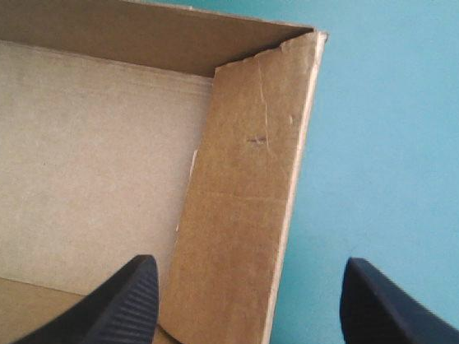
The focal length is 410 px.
Along the line the hand is pointing, how far ahead of the fingertips does the box located at (144, 125) lie?
8.1 in.
does the gripper's pointing line pass within 1 in of the box located at (144, 125)
Return a boolean.
False
